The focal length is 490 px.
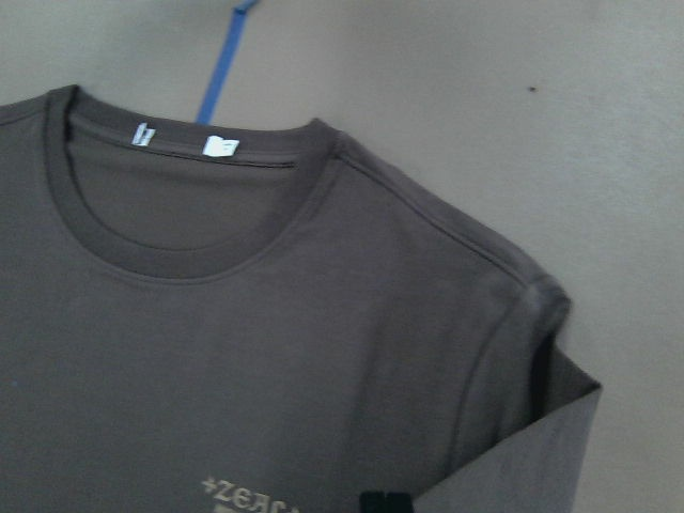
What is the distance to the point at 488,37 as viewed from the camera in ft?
0.936

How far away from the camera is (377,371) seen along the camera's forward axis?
0.256m

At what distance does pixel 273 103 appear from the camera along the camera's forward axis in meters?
0.301

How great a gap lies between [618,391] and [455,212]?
11.7cm

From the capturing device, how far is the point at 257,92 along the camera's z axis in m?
0.305

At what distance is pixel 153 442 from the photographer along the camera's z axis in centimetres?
27.0

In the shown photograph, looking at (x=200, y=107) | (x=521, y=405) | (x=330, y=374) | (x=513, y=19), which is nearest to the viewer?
(x=521, y=405)

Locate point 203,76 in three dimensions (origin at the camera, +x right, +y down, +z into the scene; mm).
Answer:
(-89, -113, 314)

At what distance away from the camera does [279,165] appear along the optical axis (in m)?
0.289

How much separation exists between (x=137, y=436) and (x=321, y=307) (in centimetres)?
12.4

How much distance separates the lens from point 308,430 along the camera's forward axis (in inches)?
10.07

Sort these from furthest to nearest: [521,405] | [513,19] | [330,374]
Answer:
[513,19]
[330,374]
[521,405]

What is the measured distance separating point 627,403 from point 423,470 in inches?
4.02

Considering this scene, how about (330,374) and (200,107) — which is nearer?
(330,374)

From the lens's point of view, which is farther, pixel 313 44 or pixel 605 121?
pixel 313 44

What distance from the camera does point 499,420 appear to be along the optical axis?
23.9 centimetres

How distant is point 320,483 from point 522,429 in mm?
103

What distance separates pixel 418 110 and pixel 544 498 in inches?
8.22

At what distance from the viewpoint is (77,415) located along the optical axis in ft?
0.922

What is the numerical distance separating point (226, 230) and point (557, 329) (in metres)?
0.188

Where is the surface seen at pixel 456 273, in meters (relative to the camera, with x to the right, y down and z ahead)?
(0.059, 0.010, 0.259)

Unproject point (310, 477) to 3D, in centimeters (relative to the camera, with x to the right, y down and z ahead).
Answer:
(-1.7, 11.3, 25.0)

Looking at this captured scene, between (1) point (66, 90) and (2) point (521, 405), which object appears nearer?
(2) point (521, 405)
